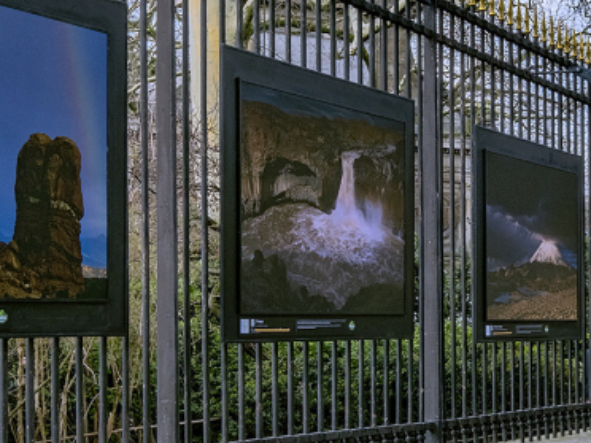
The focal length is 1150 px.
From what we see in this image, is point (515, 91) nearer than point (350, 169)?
No

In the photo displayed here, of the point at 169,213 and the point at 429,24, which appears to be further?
the point at 429,24

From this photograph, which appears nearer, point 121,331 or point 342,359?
point 121,331

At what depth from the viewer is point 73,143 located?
164 inches

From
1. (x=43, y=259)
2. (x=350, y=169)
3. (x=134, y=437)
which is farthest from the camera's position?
(x=134, y=437)

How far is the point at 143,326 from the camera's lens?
446 centimetres

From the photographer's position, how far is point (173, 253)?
4590 mm

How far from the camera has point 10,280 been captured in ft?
12.8

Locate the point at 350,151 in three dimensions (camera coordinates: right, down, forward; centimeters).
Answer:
(27, -34, 560)

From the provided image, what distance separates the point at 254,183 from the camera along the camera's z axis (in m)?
5.03

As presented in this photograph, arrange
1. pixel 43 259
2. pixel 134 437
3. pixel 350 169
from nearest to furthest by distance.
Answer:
pixel 43 259
pixel 350 169
pixel 134 437

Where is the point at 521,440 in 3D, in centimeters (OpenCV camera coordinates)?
(142, 138, 709)

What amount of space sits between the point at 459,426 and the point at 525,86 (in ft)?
7.71

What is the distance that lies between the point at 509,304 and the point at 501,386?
20.1 inches

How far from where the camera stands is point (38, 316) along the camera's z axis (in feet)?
13.1

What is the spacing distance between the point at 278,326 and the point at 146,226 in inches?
32.5

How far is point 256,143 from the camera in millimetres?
5050

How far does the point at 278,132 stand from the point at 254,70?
0.31 meters

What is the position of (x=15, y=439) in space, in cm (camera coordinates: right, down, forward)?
(-181, 141, 759)

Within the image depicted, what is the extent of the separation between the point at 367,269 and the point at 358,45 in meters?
1.12

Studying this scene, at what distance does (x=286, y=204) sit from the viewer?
518cm

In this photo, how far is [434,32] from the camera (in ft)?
20.9

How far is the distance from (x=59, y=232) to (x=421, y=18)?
116 inches
